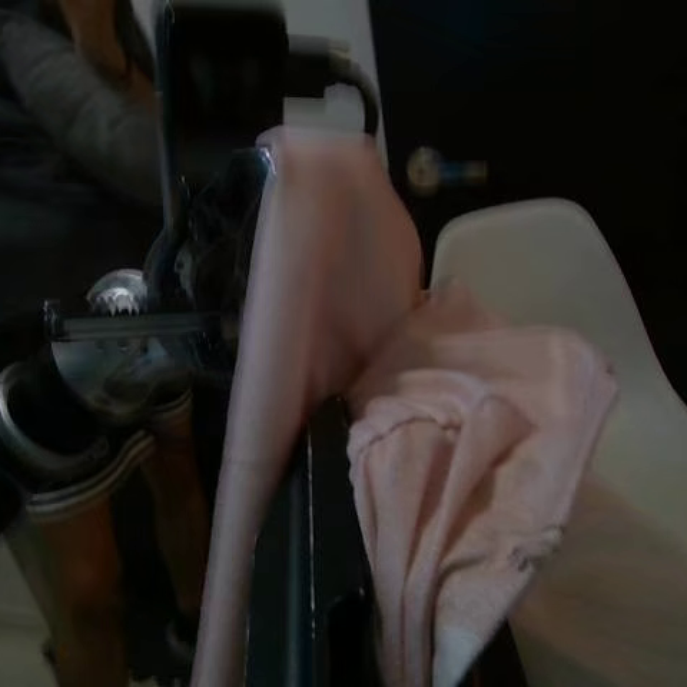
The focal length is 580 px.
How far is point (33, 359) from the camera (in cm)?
28.1
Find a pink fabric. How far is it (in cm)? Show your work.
Pixel: (480, 414)
Edges: (349, 458), (560, 537)
Size in the image = sqrt((560 - 349)^2 + (537 - 458)^2) = 225 px
Physical size ≈ 2.8 cm
Distance from the camera = focal length * physical size / size in the image = 580 * 2.8 / 225 = 7.2 cm
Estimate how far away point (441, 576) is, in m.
0.064
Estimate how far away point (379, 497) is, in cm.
7.1
